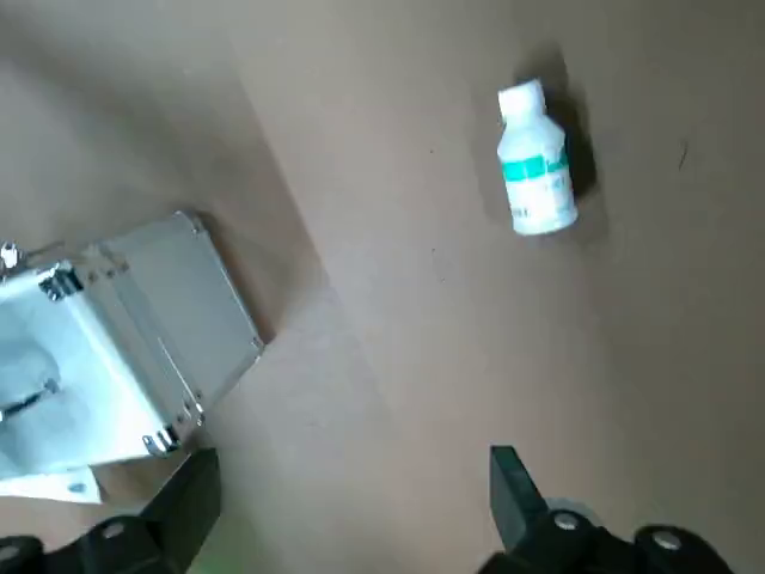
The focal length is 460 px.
How much more must the gripper move forward for its fingers to be level with the disinfectant, in metres?
Answer: 0.17 metres.
Figure out the three-component gripper-frame offset to the case. Use metres.
Answer: 0.17 metres left, 0.00 metres up, 0.17 metres forward.
Left or right: where is the disinfectant relative to the jaws?
Answer: Right.
